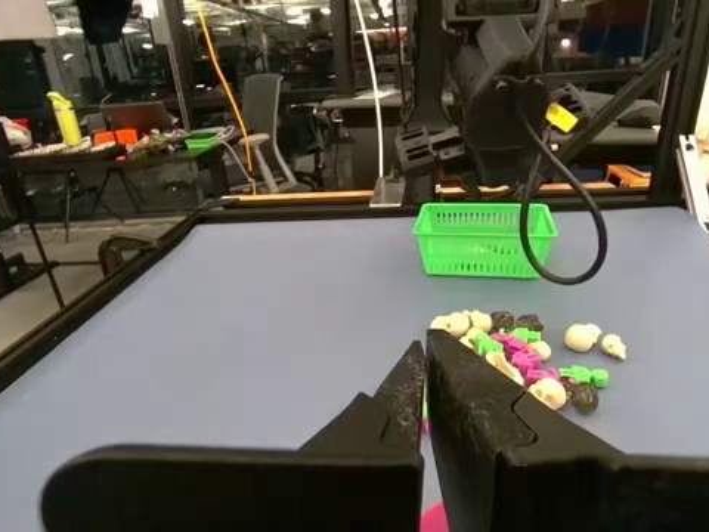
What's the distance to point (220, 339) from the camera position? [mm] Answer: Roughly 451 mm from the viewpoint.
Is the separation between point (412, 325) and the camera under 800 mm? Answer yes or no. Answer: Yes
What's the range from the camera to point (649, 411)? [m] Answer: Depth: 0.322 m.
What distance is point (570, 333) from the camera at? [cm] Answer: Depth: 39.3 cm.
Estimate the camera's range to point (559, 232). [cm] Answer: The depth is 64.2 cm.
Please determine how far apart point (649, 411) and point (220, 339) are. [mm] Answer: Roughly 355 mm.
